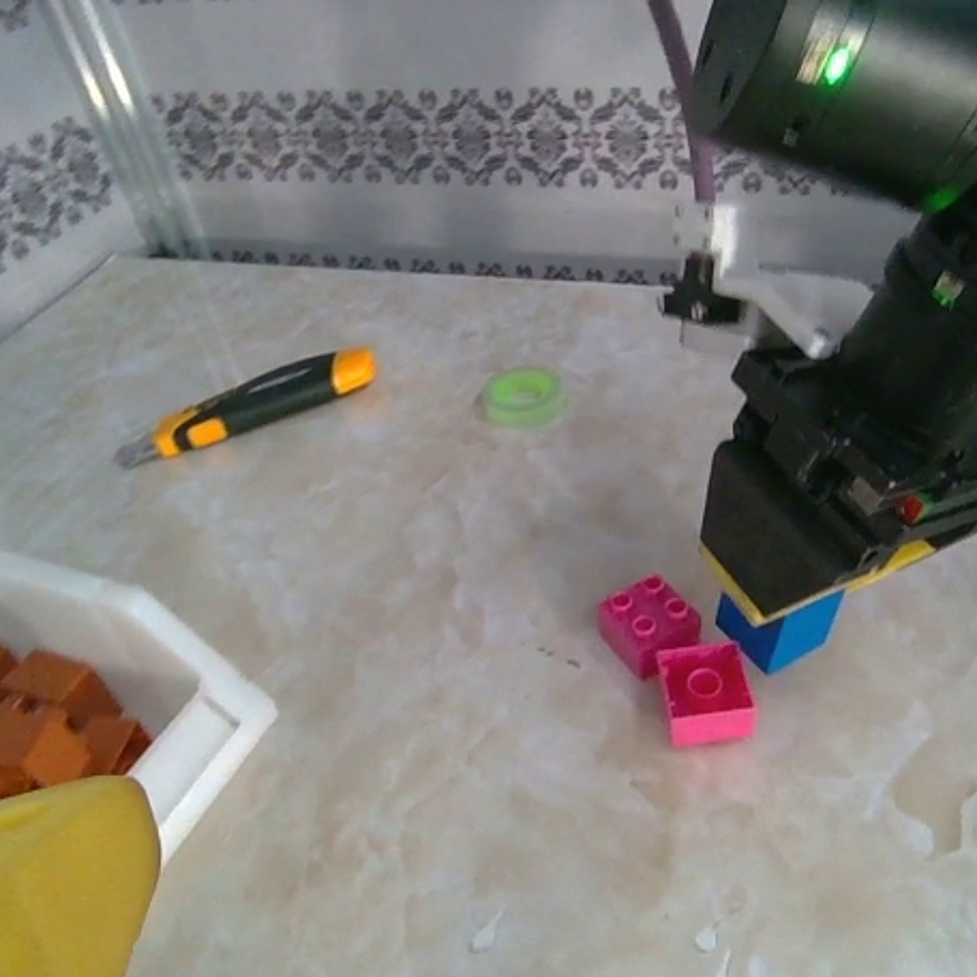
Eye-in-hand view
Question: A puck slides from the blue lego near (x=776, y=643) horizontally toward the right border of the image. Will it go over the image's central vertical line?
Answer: no

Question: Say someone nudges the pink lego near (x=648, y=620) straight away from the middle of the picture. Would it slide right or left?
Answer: right

